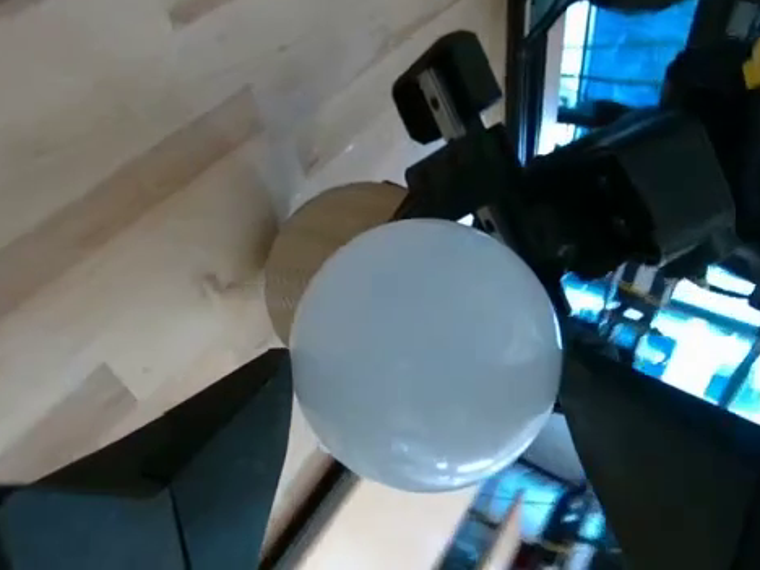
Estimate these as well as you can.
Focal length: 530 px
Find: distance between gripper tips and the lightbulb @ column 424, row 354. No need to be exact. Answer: 1 centimeter
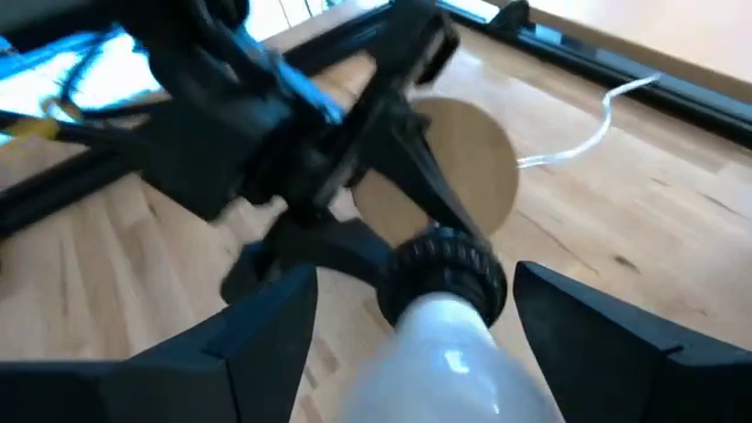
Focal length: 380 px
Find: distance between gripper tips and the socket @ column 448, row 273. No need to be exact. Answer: 4 centimeters
